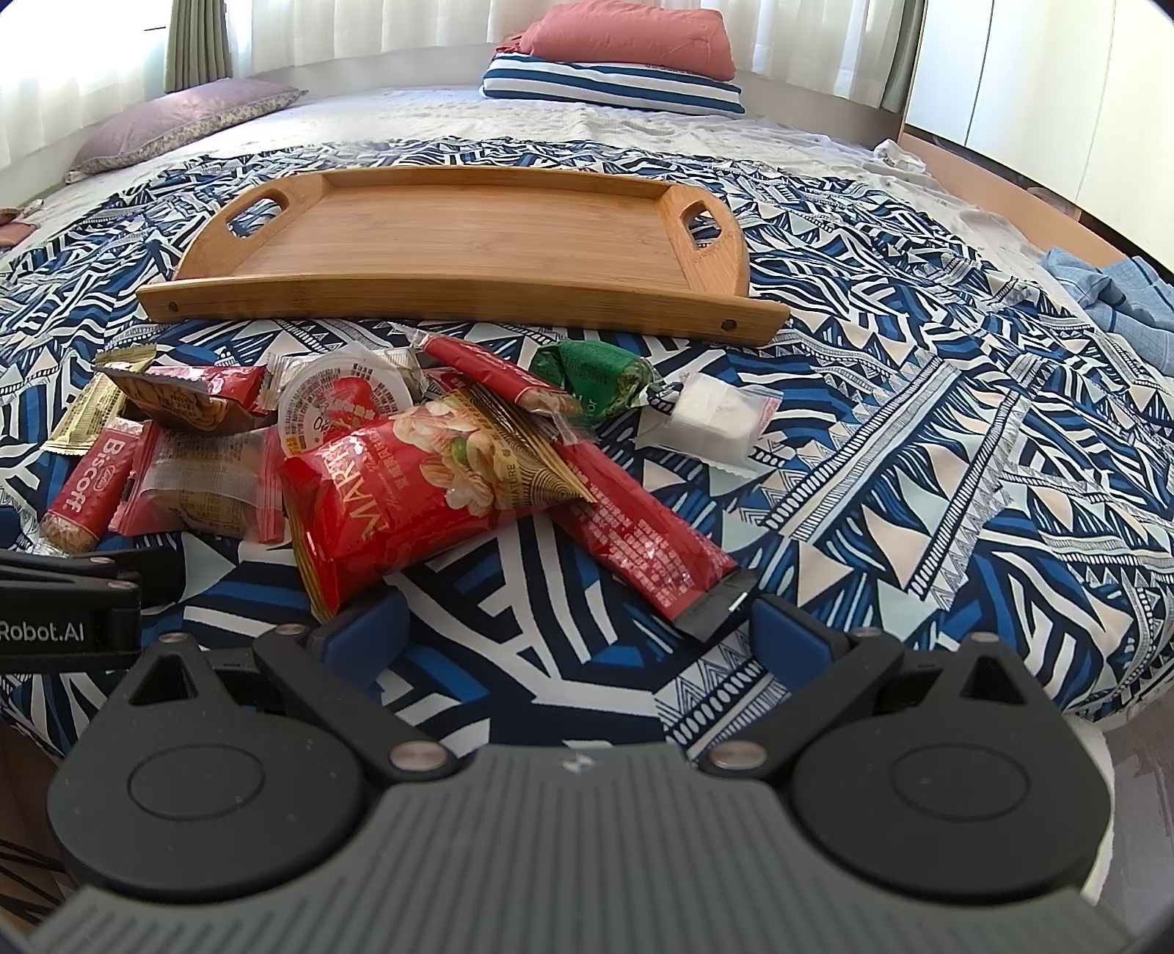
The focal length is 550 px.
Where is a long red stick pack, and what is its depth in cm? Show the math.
Pixel: (646, 543)
Edges: (609, 570), (663, 505)
Size in pixels = sqrt((663 - 609)**2 + (570 - 505)**2) = 85 px
Actual size ~ 2.5 cm
Distance = focal length * actual size / size in pixels = 550 * 2.5 / 85 = 16.2 cm
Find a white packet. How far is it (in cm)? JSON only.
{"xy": [712, 418], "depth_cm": 19.6}
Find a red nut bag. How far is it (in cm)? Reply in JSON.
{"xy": [425, 483], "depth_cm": 14.1}
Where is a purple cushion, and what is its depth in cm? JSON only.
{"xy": [183, 118], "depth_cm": 89.2}
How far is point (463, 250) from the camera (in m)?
0.321
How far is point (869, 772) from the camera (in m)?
0.048
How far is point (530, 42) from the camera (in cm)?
104.5
